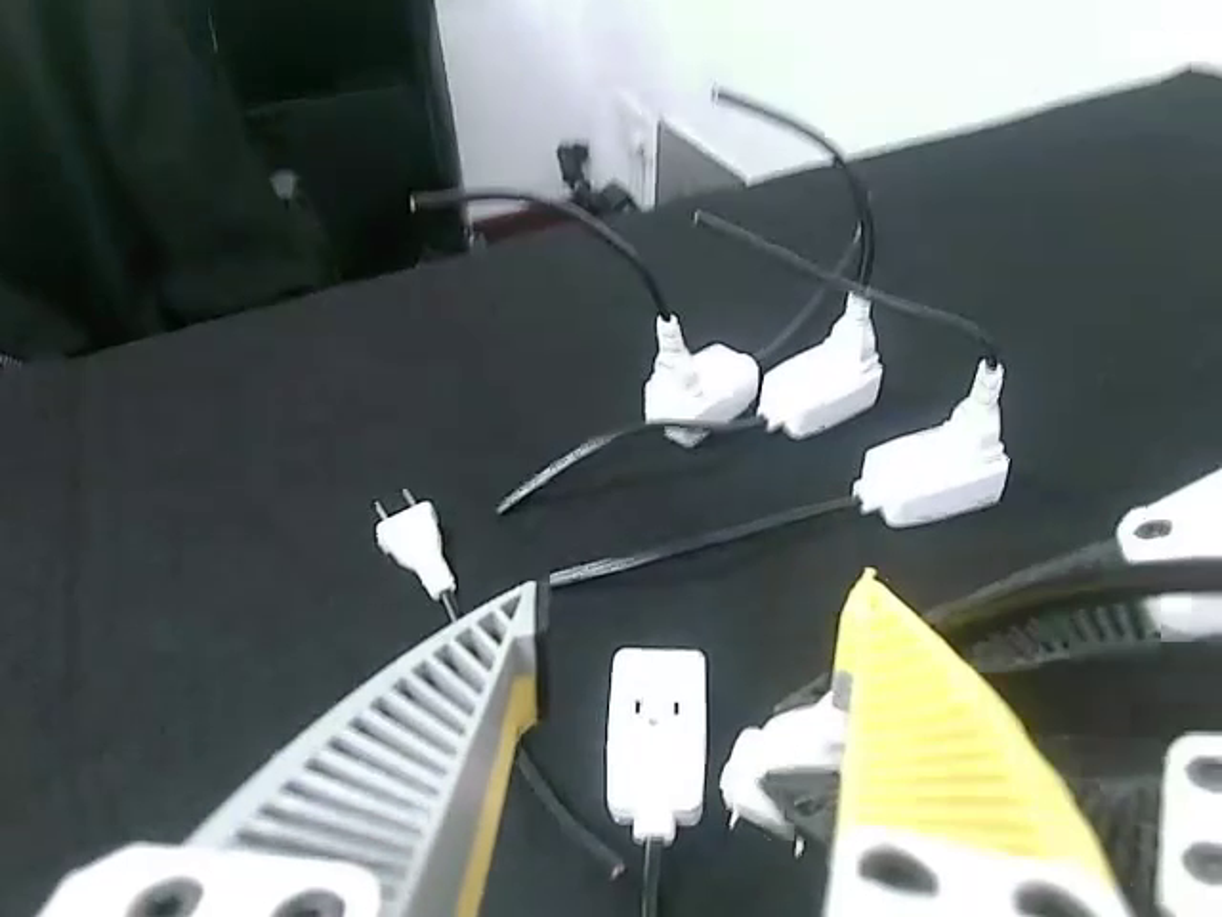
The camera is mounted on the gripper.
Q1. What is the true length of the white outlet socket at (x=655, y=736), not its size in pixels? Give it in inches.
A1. Somewhere around 2.2 inches.

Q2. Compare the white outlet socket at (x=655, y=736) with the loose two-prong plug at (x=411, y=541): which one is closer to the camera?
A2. The white outlet socket, by the look of it.

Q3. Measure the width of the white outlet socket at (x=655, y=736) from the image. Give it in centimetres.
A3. That'd be about 3.1 centimetres.

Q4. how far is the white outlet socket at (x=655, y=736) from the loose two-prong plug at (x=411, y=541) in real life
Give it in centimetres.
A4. Estimated: 12.3 centimetres.

